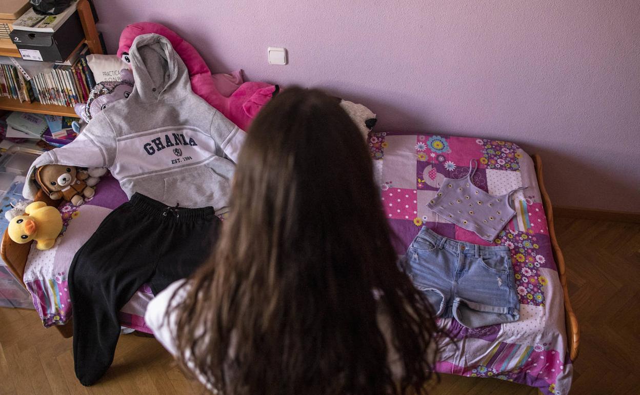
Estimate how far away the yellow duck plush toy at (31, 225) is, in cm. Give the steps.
Edge pixels: (7, 227), (63, 227)
Physical size: about 18.6 cm
Size in pixels = 63 - 7 = 56 px
Focal length: about 470 px
Distance = focal length * physical size / size in pixels = 470 * 18.6 / 56 = 156.1 cm
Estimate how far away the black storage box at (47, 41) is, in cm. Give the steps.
Edge pixels: (18, 51), (84, 31)
Physical size: about 25.3 cm
Size in pixels = sqrt((84 - 18)^2 + (51 - 31)^2) = 69 px
Distance = focal length * physical size / size in pixels = 470 * 25.3 / 69 = 172.3 cm
